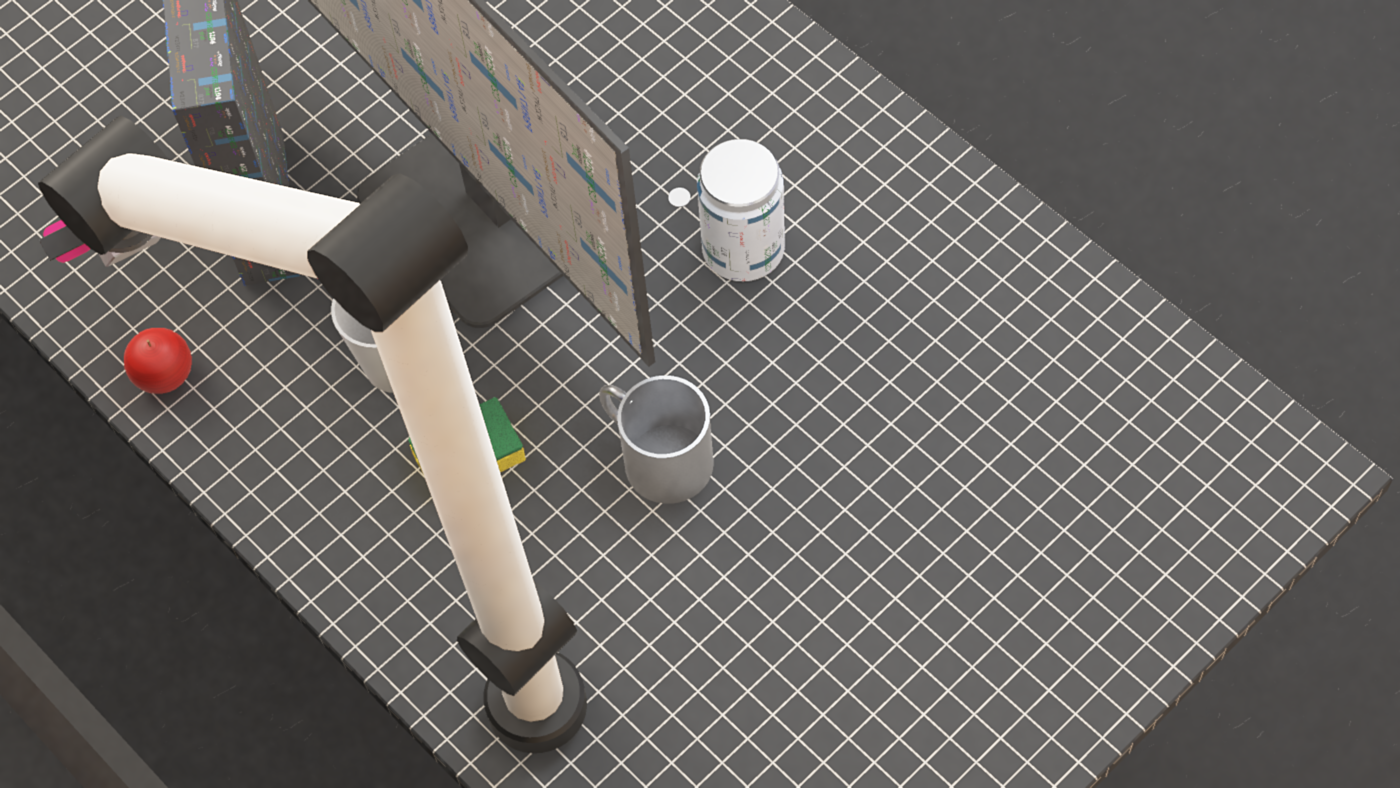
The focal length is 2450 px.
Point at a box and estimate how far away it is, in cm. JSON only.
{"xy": [224, 102], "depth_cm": 218.8}
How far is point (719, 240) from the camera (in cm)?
237.1
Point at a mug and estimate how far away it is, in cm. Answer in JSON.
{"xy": [663, 437], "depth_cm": 235.2}
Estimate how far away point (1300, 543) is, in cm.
227.6
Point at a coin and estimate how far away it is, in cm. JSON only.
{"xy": [679, 197], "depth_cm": 248.1}
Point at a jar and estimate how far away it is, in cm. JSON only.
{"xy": [741, 210], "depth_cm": 231.8}
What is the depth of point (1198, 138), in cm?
337.4
